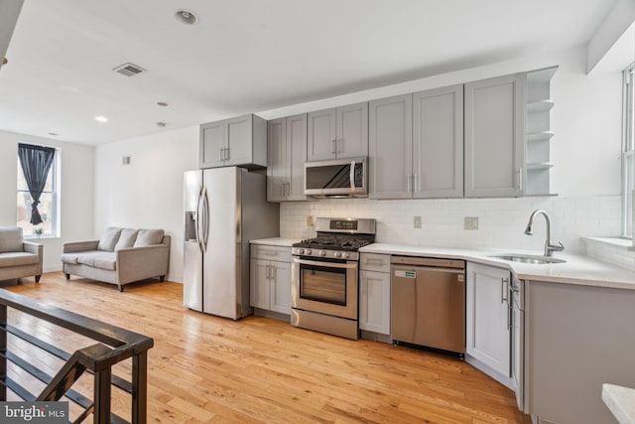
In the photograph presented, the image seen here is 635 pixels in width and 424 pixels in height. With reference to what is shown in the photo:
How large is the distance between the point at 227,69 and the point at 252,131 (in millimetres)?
739

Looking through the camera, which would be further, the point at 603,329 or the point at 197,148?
the point at 197,148

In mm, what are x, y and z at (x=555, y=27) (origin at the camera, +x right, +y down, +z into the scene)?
(1895, -1472, 2361)

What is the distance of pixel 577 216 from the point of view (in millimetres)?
2596

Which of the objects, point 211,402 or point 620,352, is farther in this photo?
point 211,402

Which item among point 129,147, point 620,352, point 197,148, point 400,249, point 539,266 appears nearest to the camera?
point 620,352

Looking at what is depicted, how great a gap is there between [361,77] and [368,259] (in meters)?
1.96

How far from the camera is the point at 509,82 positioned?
2.58 meters

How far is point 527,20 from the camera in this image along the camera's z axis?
2.27m

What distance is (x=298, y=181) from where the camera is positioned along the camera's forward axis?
11.9 ft

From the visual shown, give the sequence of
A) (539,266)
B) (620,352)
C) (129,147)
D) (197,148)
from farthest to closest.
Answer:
(129,147) > (197,148) > (539,266) > (620,352)

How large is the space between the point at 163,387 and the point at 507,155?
3332 millimetres

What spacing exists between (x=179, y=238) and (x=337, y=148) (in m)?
3.50

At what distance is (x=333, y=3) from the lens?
6.94 ft

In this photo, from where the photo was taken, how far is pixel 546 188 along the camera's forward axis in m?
2.69

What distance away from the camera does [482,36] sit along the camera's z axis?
97.5 inches

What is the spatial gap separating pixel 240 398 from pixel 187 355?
2.83 feet

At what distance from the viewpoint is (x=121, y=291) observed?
4.65 meters

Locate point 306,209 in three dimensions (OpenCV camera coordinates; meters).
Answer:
(-0.15, -0.04, 3.93)

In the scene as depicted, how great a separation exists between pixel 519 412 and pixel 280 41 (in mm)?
3302

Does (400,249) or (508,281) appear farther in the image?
(400,249)

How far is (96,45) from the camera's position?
2.62 metres

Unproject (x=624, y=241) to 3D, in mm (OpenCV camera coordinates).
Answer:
(2238, 217, 2158)
